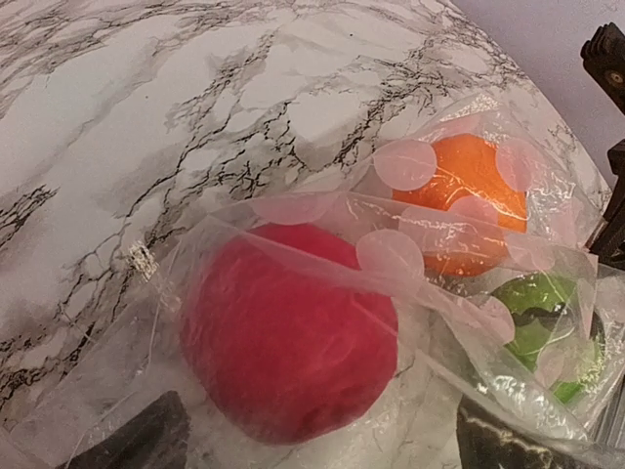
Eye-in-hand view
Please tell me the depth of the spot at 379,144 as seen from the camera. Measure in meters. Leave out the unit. 0.213
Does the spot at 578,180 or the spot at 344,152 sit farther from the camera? spot at 578,180
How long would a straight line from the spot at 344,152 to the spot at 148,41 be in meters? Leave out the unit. 0.164
